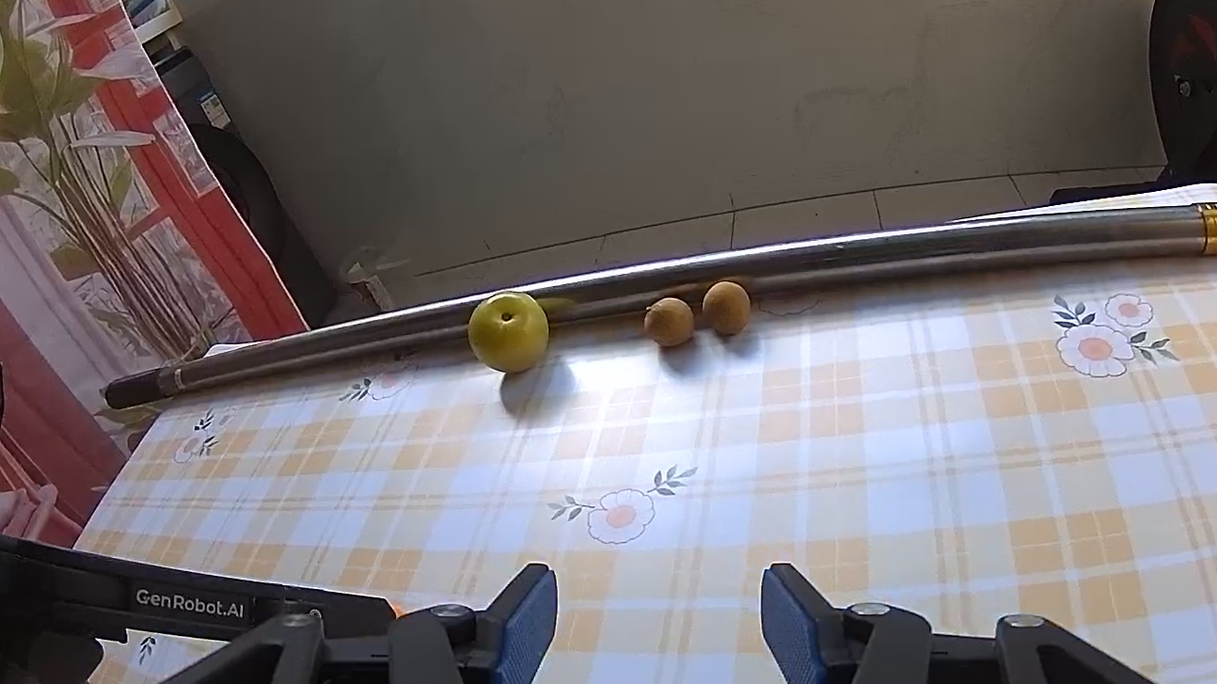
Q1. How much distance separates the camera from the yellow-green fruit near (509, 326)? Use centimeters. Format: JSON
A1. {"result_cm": 38.7}

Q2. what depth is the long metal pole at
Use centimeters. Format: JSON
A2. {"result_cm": 34.3}

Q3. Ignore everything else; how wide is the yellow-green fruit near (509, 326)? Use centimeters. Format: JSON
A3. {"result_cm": 4.6}

